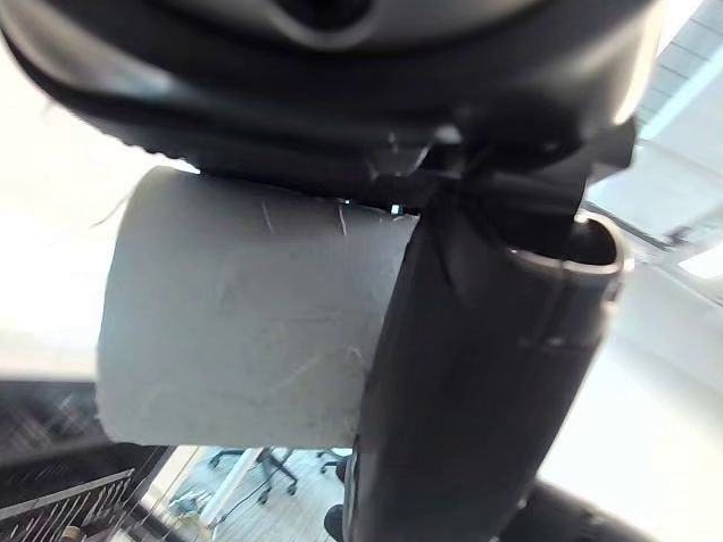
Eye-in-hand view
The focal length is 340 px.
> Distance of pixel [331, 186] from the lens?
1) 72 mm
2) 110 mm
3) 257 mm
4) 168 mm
1
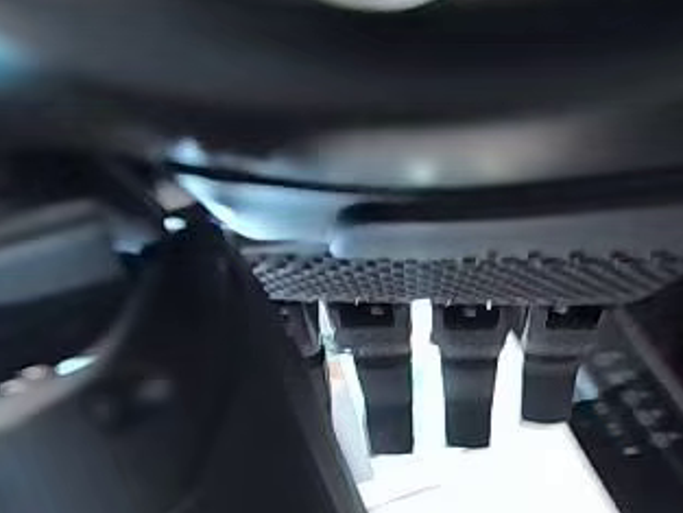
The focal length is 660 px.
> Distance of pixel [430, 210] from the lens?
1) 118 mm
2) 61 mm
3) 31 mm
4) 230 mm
2
